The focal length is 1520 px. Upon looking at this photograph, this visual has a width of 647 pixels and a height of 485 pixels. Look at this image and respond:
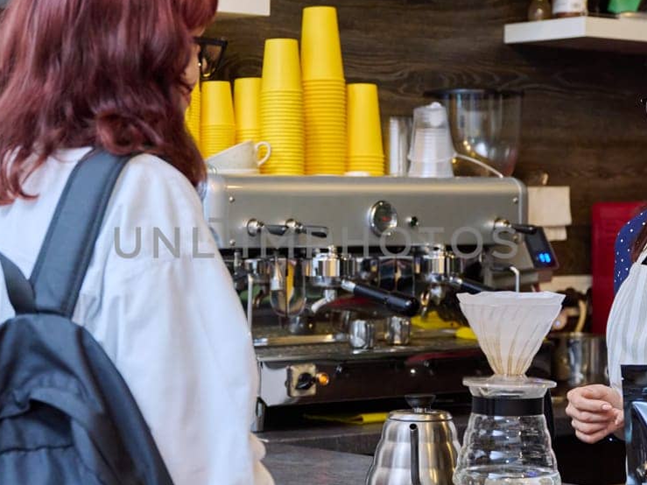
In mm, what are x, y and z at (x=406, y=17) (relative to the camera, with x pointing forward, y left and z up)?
(3748, -205, 554)

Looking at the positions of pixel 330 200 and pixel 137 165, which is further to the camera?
pixel 330 200

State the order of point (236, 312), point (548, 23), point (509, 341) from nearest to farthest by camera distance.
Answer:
point (236, 312), point (509, 341), point (548, 23)

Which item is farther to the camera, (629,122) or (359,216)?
(629,122)

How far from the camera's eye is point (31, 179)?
4.63ft

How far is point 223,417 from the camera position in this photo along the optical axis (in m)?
1.36

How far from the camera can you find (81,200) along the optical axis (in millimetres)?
1364

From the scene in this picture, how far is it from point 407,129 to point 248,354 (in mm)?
2181

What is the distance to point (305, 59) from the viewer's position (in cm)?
332

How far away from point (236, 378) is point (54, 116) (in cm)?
30

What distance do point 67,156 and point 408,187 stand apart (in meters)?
1.86

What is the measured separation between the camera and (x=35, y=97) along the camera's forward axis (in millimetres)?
1421

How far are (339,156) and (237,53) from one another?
358 millimetres

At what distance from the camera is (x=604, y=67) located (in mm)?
4161

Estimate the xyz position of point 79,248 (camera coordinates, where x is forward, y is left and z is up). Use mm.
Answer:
(1348, 217, -5)

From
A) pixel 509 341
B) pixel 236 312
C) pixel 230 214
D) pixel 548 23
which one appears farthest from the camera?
pixel 548 23

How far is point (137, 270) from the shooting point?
1.33 meters

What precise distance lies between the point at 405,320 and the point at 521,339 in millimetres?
1218

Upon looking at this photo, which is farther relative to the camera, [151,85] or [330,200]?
[330,200]

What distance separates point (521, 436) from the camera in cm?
195

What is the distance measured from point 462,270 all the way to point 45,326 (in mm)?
2062

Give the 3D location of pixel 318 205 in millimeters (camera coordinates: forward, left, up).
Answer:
(3072, 11, 75)

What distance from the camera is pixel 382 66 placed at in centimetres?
370
